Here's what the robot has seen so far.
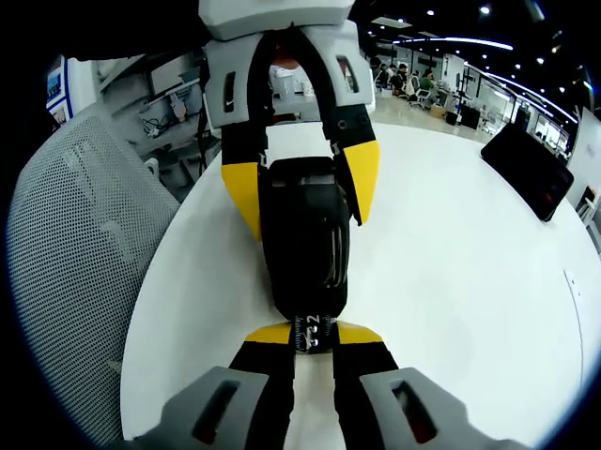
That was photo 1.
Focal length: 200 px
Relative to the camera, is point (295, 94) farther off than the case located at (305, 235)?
Yes
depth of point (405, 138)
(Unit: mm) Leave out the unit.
344
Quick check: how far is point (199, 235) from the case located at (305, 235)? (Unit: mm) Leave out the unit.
147
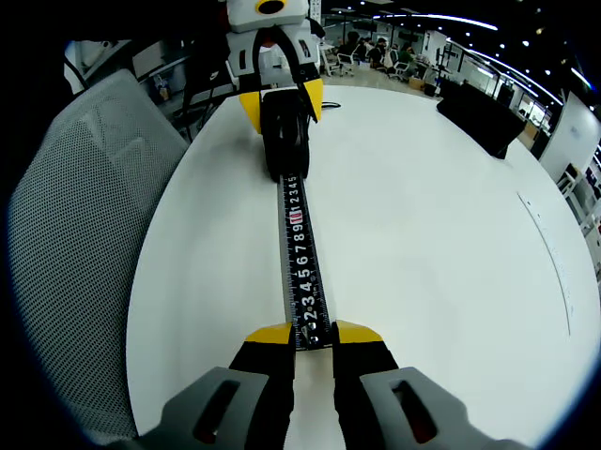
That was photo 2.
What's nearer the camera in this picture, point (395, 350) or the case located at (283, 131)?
point (395, 350)
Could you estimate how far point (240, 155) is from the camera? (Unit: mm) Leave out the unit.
242
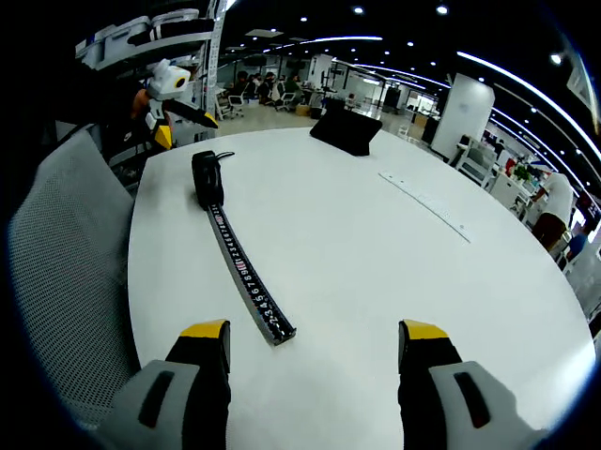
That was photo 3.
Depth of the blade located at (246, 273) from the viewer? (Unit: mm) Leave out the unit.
216
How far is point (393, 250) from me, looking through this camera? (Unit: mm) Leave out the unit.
296
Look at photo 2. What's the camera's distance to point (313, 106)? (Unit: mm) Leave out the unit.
180
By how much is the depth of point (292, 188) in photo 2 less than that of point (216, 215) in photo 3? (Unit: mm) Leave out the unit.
101
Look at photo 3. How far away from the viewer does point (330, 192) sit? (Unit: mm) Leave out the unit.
398
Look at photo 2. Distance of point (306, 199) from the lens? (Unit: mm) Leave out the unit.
193
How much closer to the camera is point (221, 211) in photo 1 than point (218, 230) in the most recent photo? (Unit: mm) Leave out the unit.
59
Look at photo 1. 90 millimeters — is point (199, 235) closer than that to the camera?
No
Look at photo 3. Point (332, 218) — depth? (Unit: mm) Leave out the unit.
334
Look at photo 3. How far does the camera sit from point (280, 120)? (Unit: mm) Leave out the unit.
3760
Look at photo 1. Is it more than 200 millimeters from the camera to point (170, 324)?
No
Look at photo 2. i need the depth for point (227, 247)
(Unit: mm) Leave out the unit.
162
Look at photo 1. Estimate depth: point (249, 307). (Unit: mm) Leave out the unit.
134
